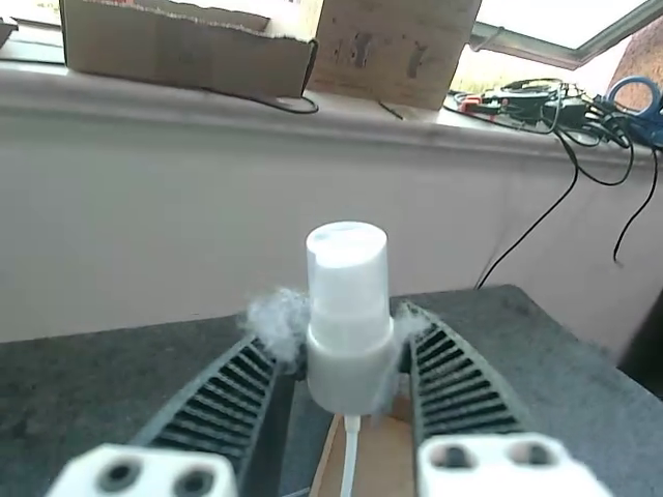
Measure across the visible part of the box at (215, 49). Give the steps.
True size ≈ 19.3 cm
Edges: (63, 27), (312, 64)
Apparent size = sqrt((312 - 63)^2 + (64 - 27)^2) = 252 px
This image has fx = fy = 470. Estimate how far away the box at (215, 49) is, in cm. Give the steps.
Depth = focal length * true size / apparent size = 470 * 19.3 / 252 = 36.0 cm
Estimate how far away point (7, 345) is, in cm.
44.5
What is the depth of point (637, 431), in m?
0.533
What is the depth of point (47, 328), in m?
0.461
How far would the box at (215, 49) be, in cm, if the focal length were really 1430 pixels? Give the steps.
Depth = focal length * true size / apparent size = 1430 * 19.3 / 252 = 109.5 cm
